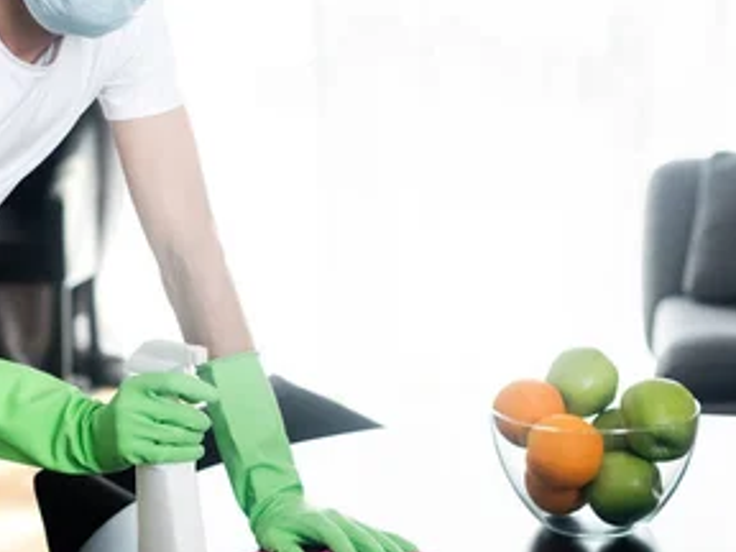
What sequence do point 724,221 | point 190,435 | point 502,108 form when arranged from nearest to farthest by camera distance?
point 190,435 → point 724,221 → point 502,108

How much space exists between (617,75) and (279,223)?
96 cm

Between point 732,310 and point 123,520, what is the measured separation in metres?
2.41

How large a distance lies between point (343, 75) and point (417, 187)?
352mm

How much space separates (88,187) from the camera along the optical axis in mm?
4838

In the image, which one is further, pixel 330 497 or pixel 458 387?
pixel 458 387

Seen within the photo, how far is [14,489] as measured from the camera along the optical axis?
14.2 feet

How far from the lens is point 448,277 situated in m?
5.23

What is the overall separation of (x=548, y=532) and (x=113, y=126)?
0.69 metres

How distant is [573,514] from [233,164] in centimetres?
335

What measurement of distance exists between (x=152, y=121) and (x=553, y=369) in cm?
58

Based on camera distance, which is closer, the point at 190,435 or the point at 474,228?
the point at 190,435

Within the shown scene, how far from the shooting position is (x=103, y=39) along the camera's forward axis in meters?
2.16

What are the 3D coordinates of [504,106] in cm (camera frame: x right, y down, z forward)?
(35, -44, 515)

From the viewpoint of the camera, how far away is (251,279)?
207 inches

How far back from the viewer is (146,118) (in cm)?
225

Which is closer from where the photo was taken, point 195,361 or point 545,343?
point 195,361

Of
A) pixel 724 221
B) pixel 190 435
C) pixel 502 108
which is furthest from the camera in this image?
pixel 502 108

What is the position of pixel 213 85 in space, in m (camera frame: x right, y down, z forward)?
(-0.41, -0.50, 5.18)

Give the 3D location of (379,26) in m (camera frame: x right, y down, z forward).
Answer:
(0.03, -0.65, 5.15)

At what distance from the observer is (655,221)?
4.46 metres

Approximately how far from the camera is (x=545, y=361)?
520cm

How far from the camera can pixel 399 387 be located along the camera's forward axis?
5152mm
